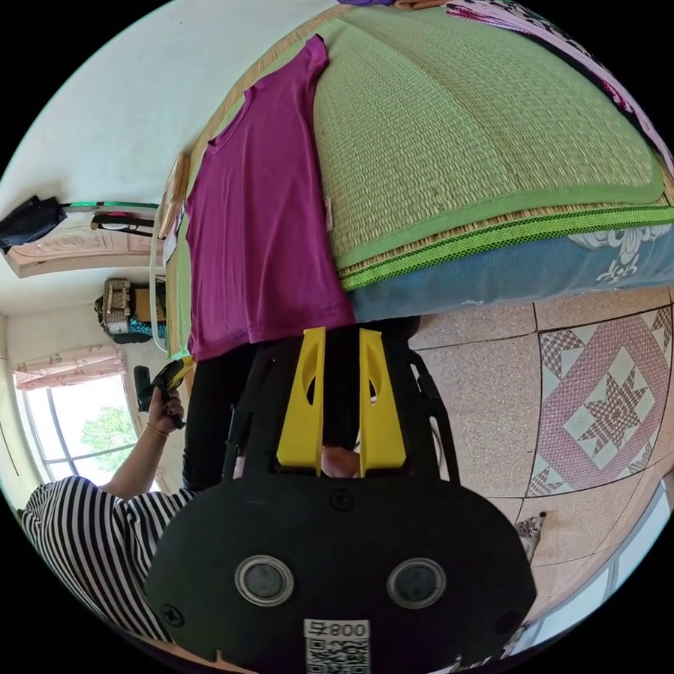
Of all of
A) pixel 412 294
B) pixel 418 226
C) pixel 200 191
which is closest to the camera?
pixel 418 226

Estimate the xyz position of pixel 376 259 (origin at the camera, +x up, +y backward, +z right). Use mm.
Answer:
(68, -175, 34)

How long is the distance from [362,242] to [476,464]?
925 mm

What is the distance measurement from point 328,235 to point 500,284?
0.173 metres

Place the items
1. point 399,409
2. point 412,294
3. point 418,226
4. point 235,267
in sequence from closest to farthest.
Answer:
point 399,409, point 418,226, point 412,294, point 235,267

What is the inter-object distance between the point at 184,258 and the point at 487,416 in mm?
1291

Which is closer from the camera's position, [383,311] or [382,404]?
[382,404]

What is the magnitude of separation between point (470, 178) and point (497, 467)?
3.124 feet

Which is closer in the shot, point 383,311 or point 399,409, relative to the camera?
point 399,409

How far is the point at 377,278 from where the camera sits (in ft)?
0.575

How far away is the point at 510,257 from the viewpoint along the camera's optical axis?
0.117 meters

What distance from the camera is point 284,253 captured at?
0.245m

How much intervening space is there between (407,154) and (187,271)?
775mm

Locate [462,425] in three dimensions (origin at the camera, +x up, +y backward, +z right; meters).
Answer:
(-0.339, -0.674, 0.480)

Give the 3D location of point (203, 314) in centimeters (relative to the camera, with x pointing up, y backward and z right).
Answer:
(5.5, -46.6, -33.6)

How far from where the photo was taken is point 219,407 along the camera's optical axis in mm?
430

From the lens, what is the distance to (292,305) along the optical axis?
0.785 feet

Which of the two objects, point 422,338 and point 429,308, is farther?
point 422,338

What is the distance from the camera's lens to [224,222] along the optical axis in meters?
0.388

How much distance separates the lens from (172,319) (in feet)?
2.774

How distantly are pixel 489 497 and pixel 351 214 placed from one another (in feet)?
3.605

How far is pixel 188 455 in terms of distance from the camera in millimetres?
389

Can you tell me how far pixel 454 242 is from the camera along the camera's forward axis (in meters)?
0.131
